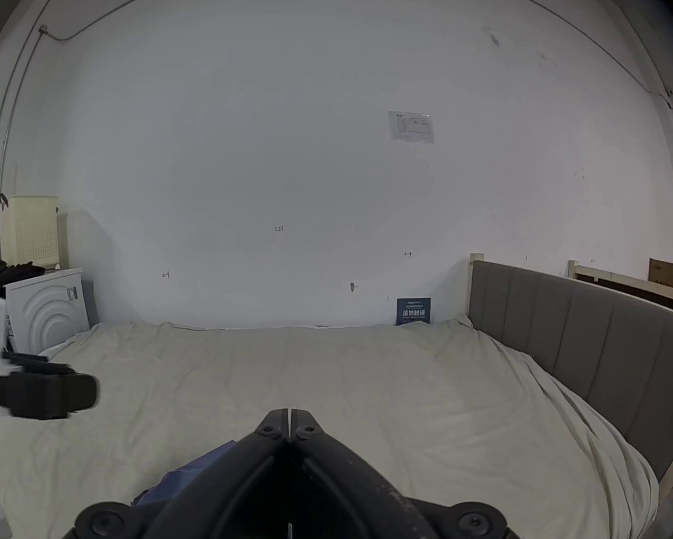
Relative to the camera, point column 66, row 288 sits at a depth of 940 mm.
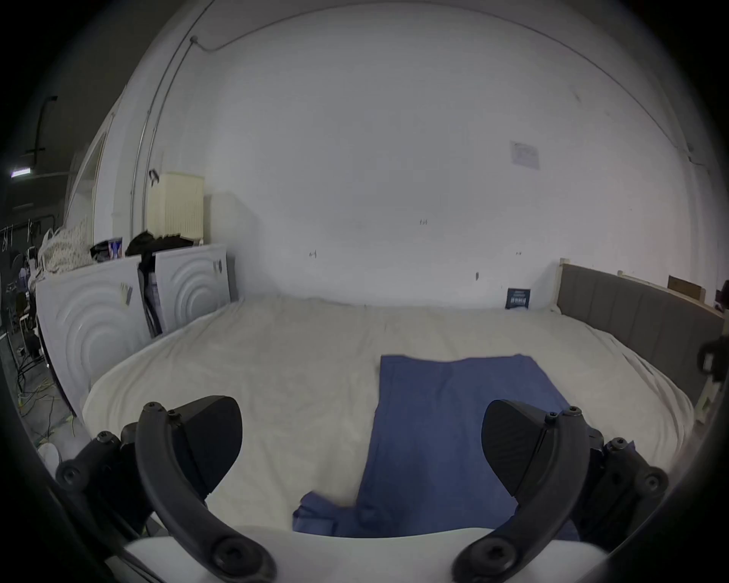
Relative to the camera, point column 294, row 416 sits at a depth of 382 mm.
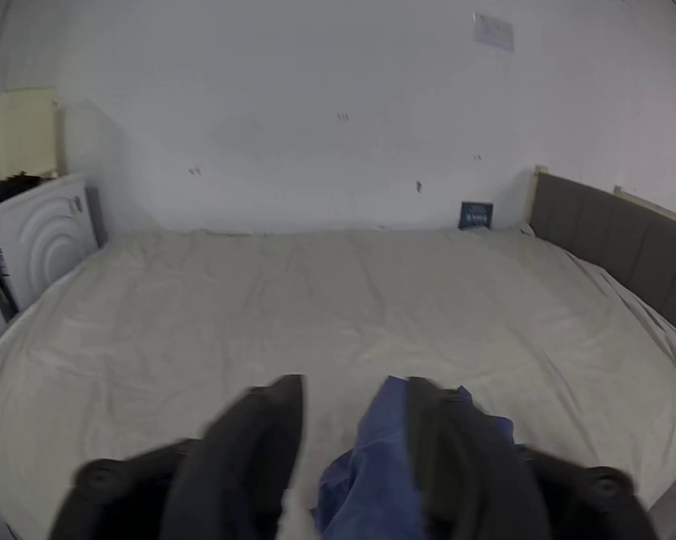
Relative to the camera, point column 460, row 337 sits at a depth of 506 mm.
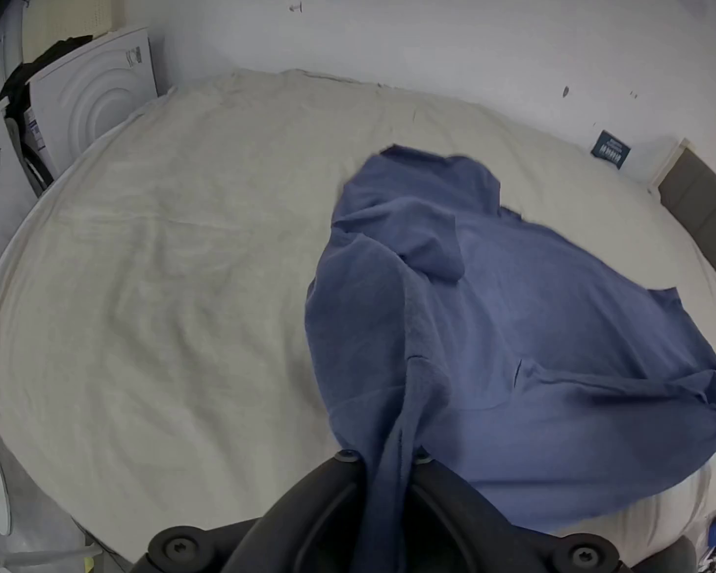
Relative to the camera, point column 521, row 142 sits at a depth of 585 mm.
